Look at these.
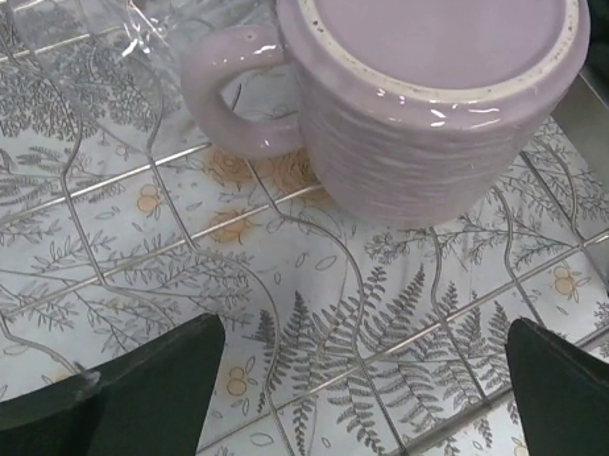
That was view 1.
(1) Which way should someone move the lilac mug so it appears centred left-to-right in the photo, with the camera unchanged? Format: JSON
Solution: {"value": "left"}
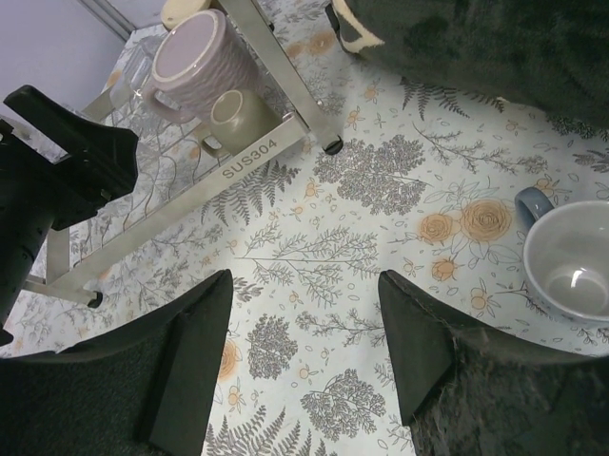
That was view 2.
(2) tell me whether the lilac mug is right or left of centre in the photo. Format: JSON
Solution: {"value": "left"}
